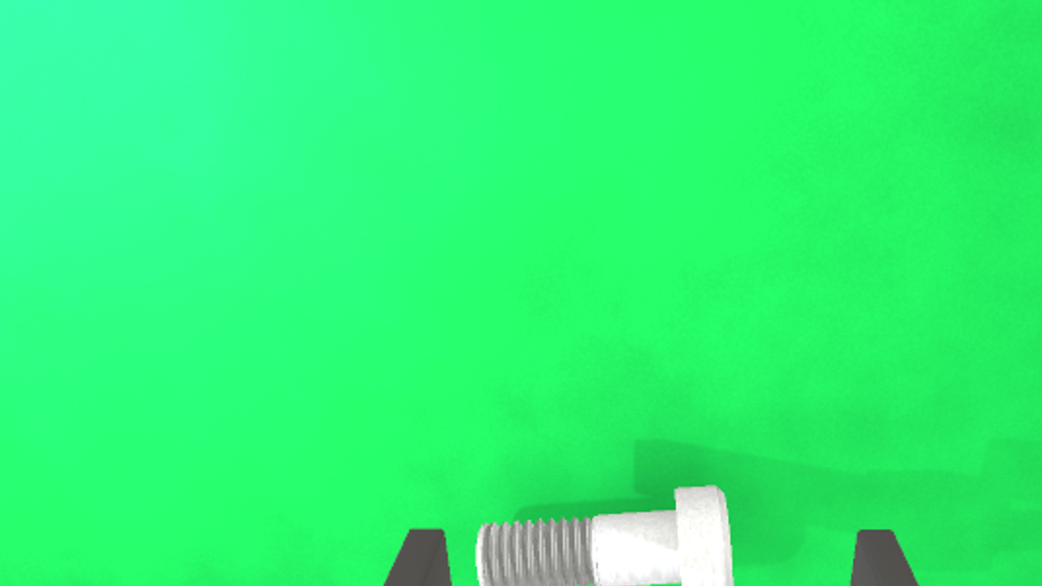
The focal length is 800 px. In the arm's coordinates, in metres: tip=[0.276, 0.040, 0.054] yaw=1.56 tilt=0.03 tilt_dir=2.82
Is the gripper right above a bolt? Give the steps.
Bolt: pixel (616, 549)
Going straight down, the gripper lands at: (648, 440)
Error right in the image: about -0.008 m
Error up in the image: about -0.019 m
Image right, in the arm's axes = (cos(yaw), sin(yaw)) = (cos(1.56), sin(1.56)) = (0.011, 1.000)
Image up, in the arm's axes = (-sin(yaw), cos(yaw)) = (-1.000, 0.011)
Move = error right * image right + error up * image up = -0.008 * (0.011, 1.000) + (-0.019) * (-1.000, 0.011) = (0.019, -0.008) m
Target = tip + move = (0.276, 0.040) + (0.019, -0.008) = (0.295, 0.032) m
Distance to move = sqrt(0.019^2 + (-0.008)^2) = 0.021 m
Lined up (within 0.02 m)? 0.021 >= 0.02, so no
